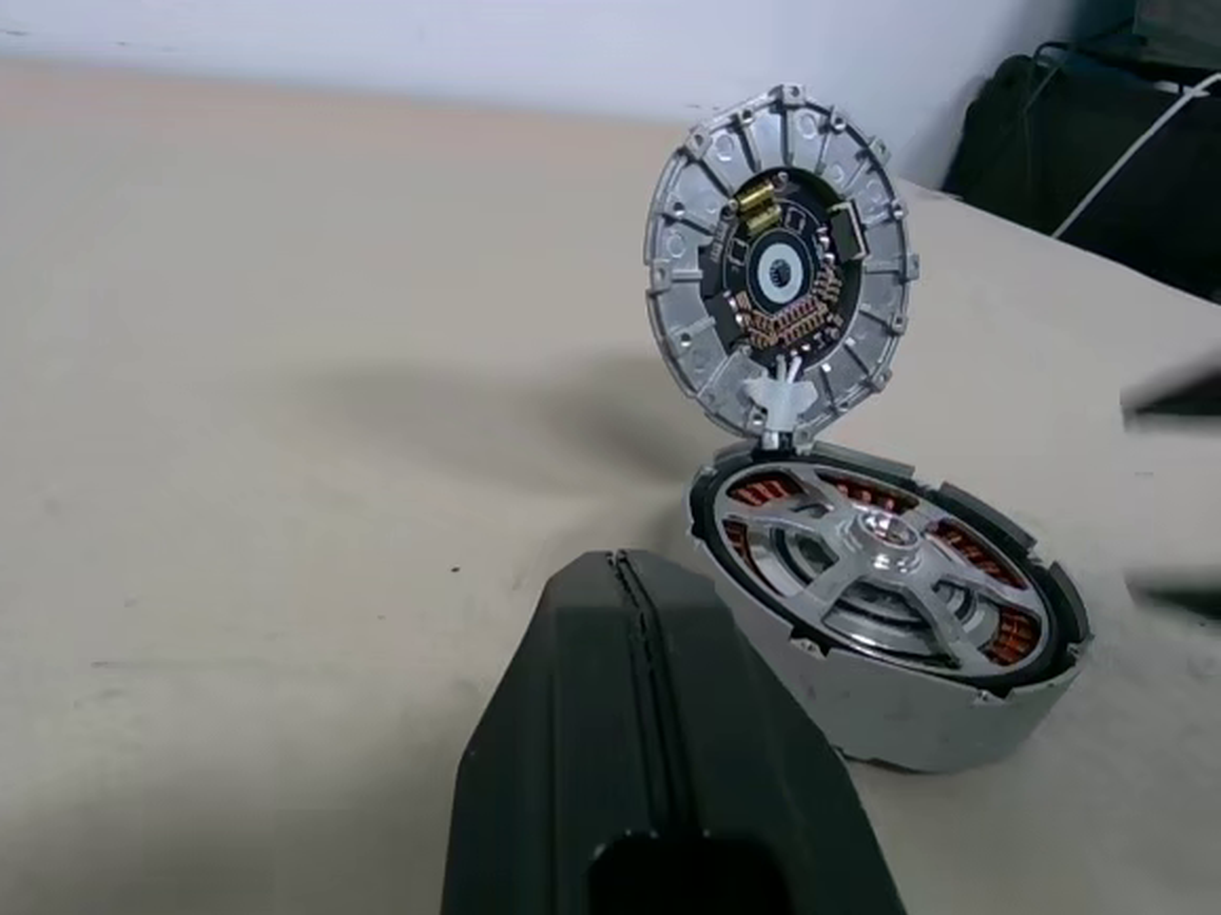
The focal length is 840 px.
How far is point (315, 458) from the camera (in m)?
0.229
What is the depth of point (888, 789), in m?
0.160
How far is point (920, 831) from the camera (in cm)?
15.3
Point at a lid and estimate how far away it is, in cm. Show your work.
Location: (779, 251)
Endpoints: (728, 109), (829, 422)
Span in pixels = sqrt((829 - 728)**2 + (422 - 109)**2) = 329 px
Actual span ~ 8.5 cm
Distance = focal length * actual span / span in pixels = 840 * 8.5 / 329 = 21.7 cm
